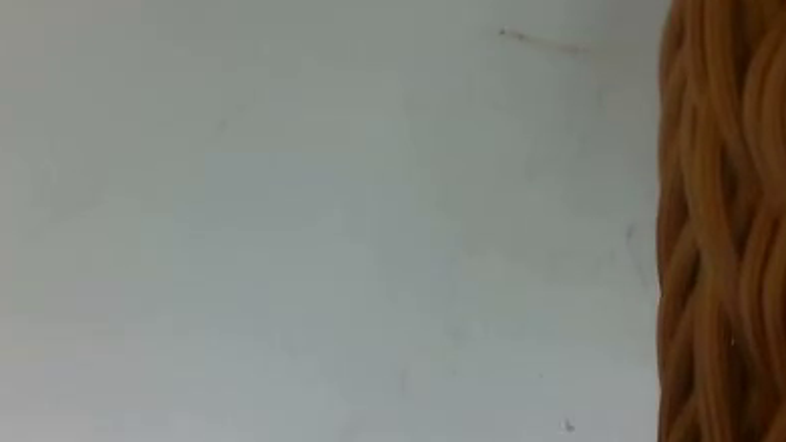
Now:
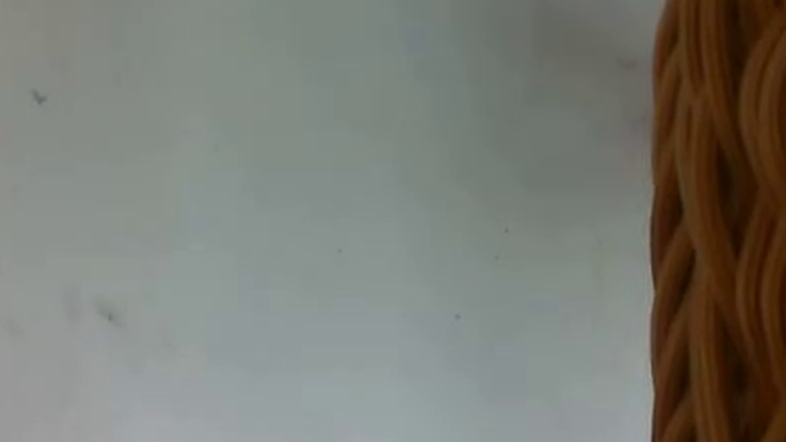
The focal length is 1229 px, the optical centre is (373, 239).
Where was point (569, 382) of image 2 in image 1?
out of view
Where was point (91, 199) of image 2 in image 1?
out of view
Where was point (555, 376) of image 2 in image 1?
out of view
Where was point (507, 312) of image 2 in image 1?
out of view
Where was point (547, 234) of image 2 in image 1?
out of view
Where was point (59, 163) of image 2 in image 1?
out of view
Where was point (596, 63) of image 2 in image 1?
out of view
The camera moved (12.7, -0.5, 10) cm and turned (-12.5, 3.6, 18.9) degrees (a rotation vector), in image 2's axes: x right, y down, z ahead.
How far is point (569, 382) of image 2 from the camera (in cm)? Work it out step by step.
Same point in image 1: out of view, so can't triangulate
Estimated depth ≈ 39.8 cm
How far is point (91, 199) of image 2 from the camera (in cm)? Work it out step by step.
Same point in image 1: out of view, so can't triangulate
Estimated depth ≈ 32.4 cm
